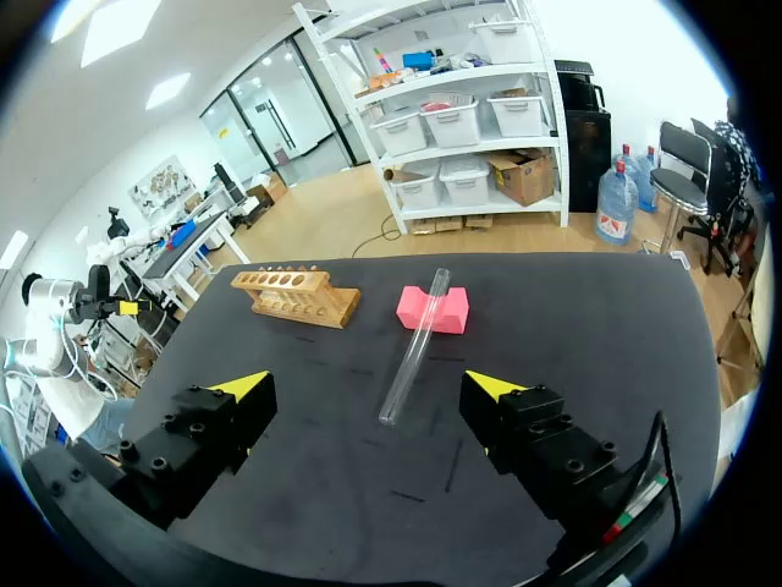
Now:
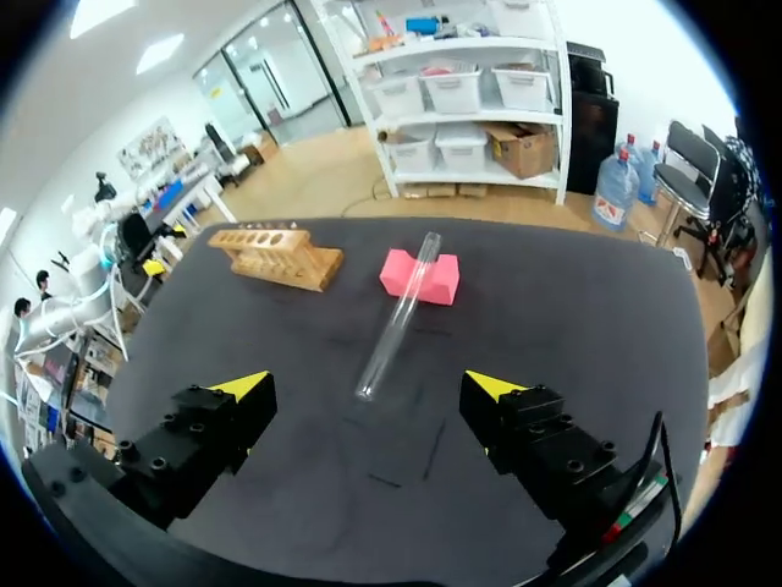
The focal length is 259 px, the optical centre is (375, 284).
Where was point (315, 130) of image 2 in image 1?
[322, 169]
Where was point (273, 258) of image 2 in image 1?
[293, 298]
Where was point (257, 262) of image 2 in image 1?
[277, 302]
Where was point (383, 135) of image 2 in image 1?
[388, 173]
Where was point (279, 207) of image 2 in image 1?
[291, 248]
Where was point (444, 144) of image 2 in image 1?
[448, 179]
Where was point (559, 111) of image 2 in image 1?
[554, 133]
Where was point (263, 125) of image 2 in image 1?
[271, 165]
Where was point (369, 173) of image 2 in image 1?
[377, 211]
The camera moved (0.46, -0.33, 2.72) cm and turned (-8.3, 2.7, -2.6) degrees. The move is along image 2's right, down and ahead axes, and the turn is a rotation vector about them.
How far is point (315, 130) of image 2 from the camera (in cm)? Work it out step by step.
Same point in image 1: (322, 169)
Lens distortion: too large to triangulate
Depth by eye ≈ 356.5 cm
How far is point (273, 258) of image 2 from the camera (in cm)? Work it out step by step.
Same point in image 1: (293, 298)
Lens distortion: small
Without the rotation = (293, 298) rotated by (8.3, -2.7, 2.6) degrees = (279, 256)
Shift in x = 279 - 273 = 6 px, too small to triangulate
Depth by eye ≈ 39.8 cm
